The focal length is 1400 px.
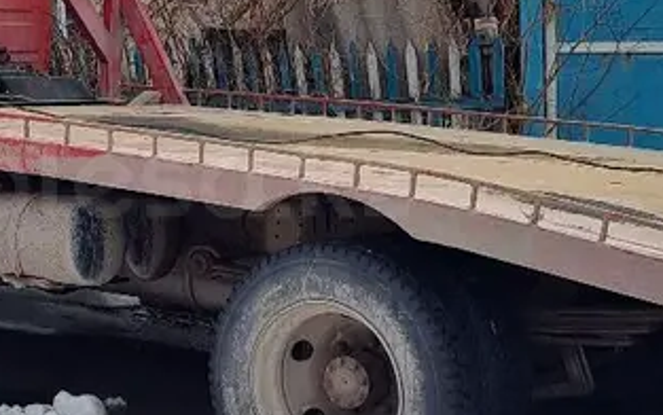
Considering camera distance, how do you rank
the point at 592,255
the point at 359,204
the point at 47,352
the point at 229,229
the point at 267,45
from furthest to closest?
the point at 267,45
the point at 47,352
the point at 229,229
the point at 359,204
the point at 592,255

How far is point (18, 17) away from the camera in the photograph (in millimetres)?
7161

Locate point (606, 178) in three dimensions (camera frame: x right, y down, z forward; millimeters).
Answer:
(924, -98, 4882)

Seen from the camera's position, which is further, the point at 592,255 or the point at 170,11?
the point at 170,11

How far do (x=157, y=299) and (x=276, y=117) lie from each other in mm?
1192

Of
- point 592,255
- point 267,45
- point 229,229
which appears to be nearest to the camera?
point 592,255

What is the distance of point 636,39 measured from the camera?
29.2 ft

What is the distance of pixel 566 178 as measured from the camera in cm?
470

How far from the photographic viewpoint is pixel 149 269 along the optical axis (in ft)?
17.3

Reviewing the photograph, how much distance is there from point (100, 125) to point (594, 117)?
495 centimetres

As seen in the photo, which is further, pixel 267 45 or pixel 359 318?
pixel 267 45

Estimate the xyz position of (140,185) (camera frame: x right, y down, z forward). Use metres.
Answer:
(-0.62, -0.07, 4.54)

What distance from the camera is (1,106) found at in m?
6.24

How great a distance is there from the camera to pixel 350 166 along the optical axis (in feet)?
14.0

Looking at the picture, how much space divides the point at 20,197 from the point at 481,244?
2046 millimetres

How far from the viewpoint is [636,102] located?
354 inches

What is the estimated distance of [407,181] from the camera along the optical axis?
4.23 meters

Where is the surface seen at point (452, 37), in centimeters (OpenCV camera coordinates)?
(81, -116, 966)

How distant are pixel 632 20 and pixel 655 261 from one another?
217 inches

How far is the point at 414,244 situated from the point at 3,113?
1.65 metres

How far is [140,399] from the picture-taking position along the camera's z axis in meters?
5.83

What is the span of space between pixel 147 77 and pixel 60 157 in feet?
9.20

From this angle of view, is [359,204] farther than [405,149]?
No
